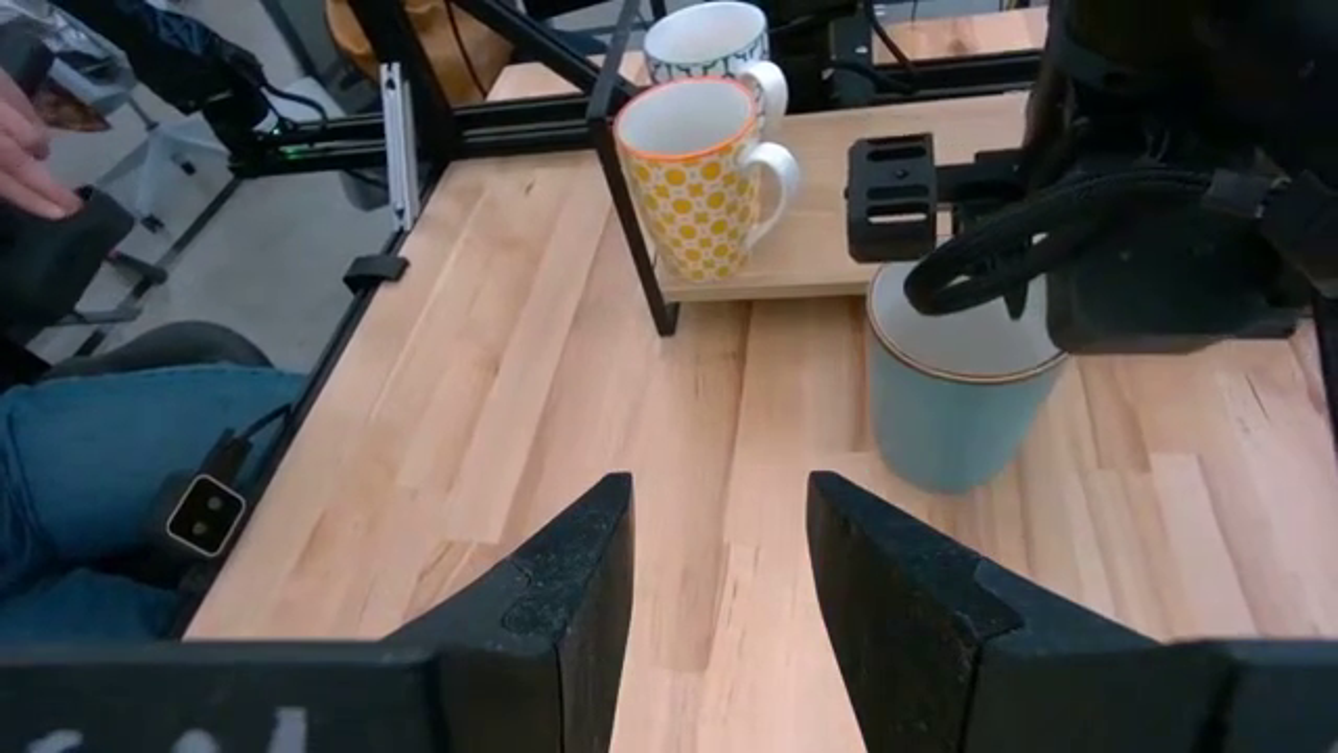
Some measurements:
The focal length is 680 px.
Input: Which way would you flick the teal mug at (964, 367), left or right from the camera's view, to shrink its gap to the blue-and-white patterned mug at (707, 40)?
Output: Left
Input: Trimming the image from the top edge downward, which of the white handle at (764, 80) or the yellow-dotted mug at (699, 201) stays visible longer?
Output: The yellow-dotted mug
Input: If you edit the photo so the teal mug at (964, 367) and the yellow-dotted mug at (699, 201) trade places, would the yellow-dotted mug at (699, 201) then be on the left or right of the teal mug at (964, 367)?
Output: Right
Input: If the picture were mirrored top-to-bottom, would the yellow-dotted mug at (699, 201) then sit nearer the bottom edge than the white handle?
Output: No
